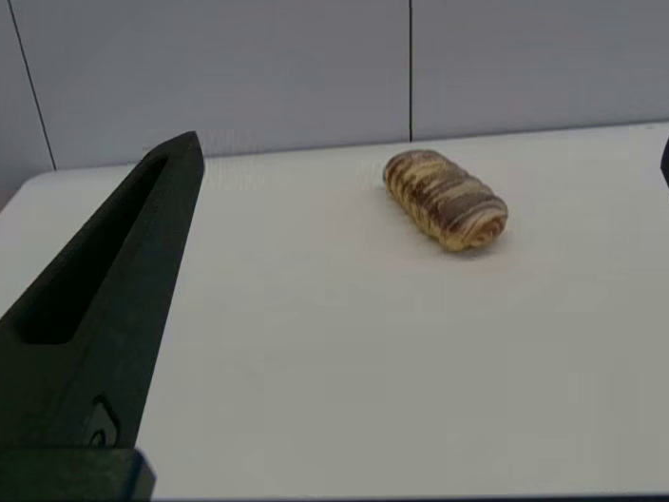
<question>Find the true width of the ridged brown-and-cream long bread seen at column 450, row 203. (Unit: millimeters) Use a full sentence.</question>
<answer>The ridged brown-and-cream long bread seen at column 450, row 203 is roughly 64 mm across.</answer>
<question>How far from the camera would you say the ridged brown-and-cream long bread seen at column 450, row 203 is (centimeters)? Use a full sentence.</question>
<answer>The depth of the ridged brown-and-cream long bread seen at column 450, row 203 is 51.9 cm.</answer>
